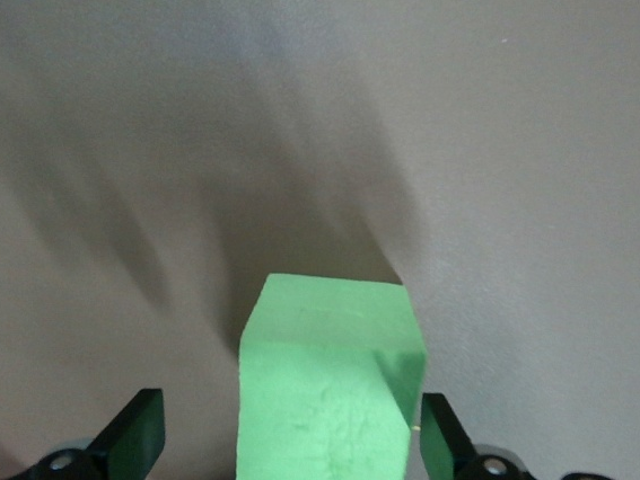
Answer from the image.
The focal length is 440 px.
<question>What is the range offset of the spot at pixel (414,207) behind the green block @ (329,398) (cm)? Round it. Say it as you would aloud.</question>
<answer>four centimetres</answer>
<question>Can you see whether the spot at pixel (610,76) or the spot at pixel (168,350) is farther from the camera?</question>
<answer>the spot at pixel (168,350)</answer>
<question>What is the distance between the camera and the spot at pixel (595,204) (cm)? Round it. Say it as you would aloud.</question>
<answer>eighteen centimetres</answer>
